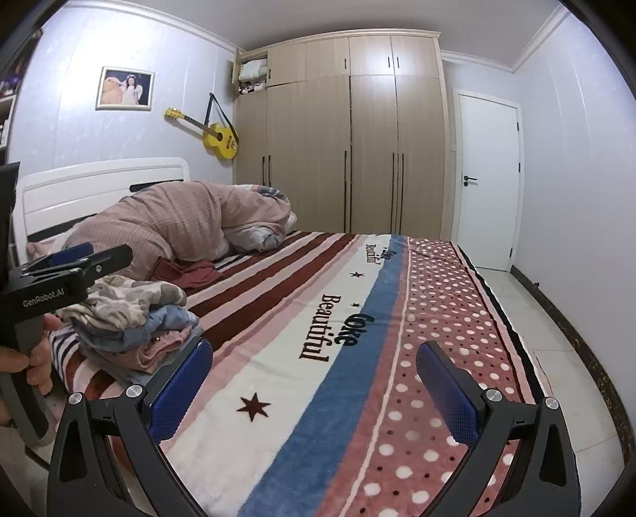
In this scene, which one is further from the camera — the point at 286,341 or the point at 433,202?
the point at 433,202

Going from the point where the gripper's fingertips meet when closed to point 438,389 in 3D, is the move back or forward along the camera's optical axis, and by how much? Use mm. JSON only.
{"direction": "back", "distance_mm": 44}

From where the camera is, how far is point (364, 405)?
1.053ft

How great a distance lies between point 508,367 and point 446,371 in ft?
1.41

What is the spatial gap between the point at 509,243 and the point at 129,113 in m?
3.90

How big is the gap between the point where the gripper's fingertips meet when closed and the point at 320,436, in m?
0.23

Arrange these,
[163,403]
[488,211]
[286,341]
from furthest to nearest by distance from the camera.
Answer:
[488,211] > [286,341] > [163,403]

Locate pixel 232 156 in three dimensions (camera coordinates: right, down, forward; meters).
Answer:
(-0.856, -1.211, 2.317)

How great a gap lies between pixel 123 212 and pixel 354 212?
1.87m

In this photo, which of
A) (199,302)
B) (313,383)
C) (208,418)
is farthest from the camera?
(199,302)

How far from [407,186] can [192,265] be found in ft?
5.91

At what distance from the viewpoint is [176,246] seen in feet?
2.70

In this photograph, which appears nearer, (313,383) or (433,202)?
(313,383)

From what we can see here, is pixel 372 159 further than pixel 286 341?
Yes

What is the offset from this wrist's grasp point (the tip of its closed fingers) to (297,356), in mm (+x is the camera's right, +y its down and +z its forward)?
(-30, 125, 315)

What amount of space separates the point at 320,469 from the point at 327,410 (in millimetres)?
99

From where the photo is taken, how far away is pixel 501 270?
2308 mm

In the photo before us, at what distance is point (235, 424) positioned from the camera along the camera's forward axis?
286mm

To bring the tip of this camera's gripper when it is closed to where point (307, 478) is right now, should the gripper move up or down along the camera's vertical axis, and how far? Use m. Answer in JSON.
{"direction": "down", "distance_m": 0.210}

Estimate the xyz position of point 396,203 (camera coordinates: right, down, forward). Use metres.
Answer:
(0.735, -0.588, 2.007)

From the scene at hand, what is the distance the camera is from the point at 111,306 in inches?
11.75

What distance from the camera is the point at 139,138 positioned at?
1.32 m

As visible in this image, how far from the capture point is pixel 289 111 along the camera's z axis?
2.02 m

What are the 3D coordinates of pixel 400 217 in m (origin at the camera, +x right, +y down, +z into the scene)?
(0.773, -0.467, 2.038)

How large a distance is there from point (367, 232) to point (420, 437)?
2054 mm

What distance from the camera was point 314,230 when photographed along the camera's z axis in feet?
7.73

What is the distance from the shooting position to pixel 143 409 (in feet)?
0.20
